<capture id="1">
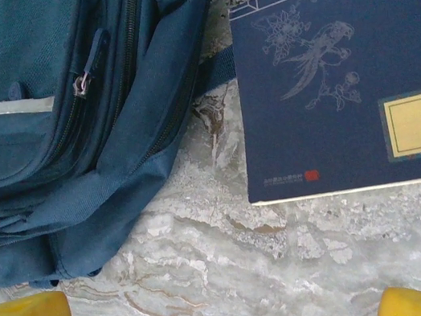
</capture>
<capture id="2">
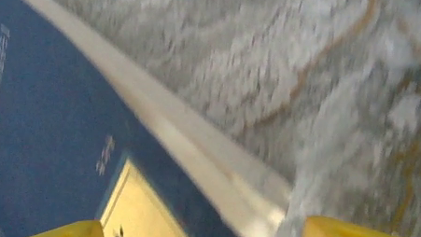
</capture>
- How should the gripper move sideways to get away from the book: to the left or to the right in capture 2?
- right
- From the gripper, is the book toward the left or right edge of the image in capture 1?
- right
